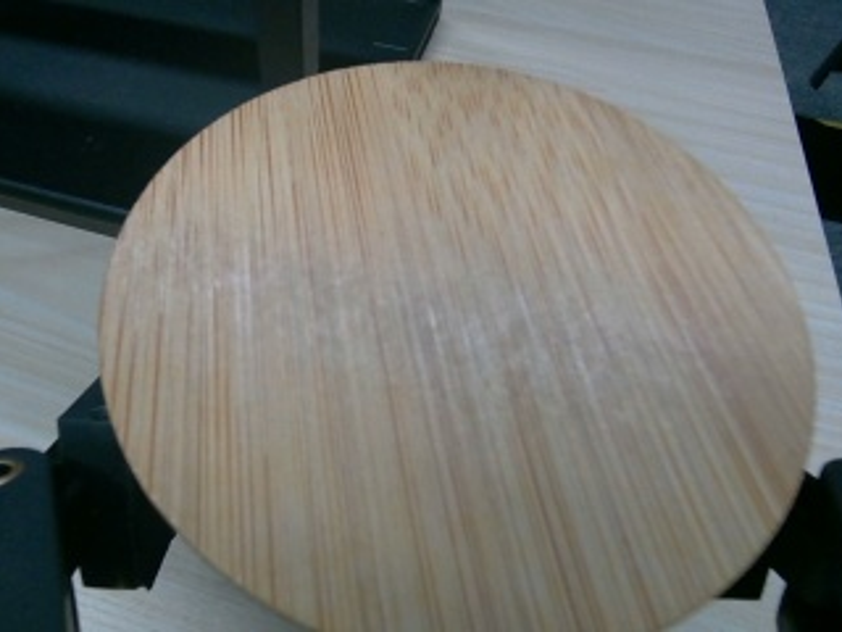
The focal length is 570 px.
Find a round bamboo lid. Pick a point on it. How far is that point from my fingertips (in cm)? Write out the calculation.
Where the fingertips would meet: at (389, 349), depth: about 11.2 cm
Round bamboo lid: at (459, 346), depth: about 6.7 cm
Forward = object depth - fingertip depth = 6.7 - 11.2 = -4.5 cm
Right of the fingertips: about 0.5 cm
Down from the fingertips: about -0.3 cm
Distance = sqrt(forward^2 + right^2 + down^2) = sqrt((-4.5)^2 + 0.5^2 + (-0.3)^2) = 4.5 cm
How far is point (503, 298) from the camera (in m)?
0.071
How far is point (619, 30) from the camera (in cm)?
31.0
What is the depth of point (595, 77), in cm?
28.2
